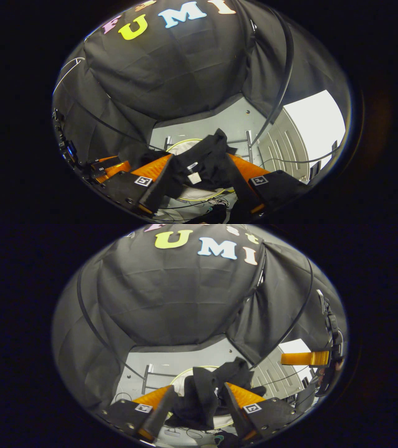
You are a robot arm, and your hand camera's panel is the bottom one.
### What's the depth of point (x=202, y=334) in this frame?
Looks like 105.5 cm.

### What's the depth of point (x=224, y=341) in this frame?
Looks like 121.6 cm.

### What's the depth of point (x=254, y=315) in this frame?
Looks like 90.4 cm.

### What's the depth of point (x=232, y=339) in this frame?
Looks like 116.3 cm.

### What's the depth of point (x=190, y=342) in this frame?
Looks like 110.2 cm.

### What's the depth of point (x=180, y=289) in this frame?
Looks like 65.0 cm.

